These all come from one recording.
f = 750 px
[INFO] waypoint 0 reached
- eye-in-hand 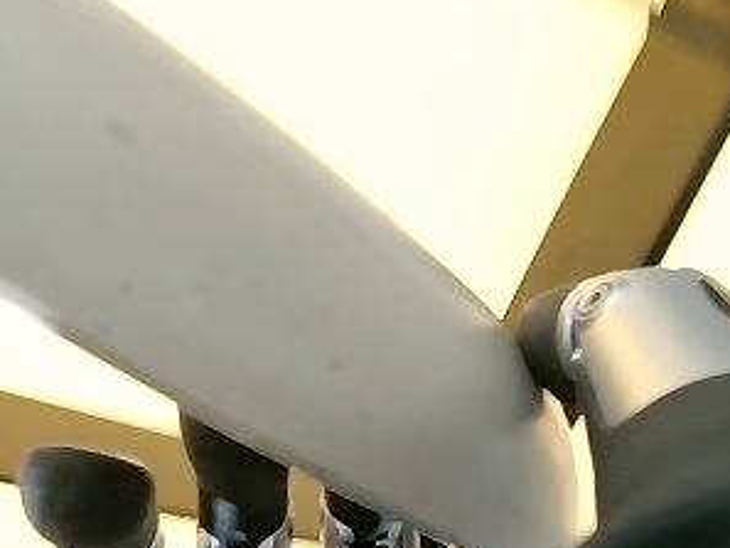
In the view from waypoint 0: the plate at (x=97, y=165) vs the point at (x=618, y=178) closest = plate at (x=97, y=165)
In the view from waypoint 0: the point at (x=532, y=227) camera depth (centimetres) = 47.8
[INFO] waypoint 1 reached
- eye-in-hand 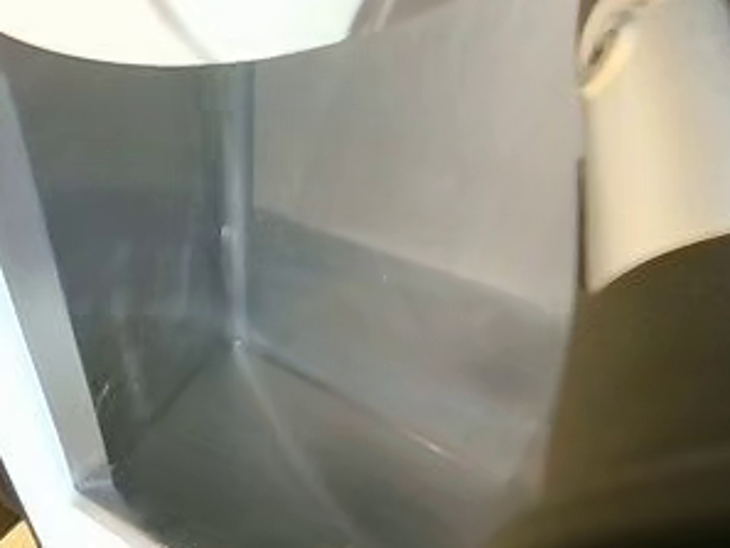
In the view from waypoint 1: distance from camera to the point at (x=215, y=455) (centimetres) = 60.9
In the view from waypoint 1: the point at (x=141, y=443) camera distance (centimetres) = 60.1
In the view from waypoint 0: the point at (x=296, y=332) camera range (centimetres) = 7.8
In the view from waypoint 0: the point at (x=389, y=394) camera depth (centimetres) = 8.3
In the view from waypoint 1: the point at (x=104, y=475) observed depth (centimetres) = 56.5
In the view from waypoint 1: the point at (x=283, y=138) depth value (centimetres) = 57.9
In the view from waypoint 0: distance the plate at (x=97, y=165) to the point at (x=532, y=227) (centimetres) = 42.7
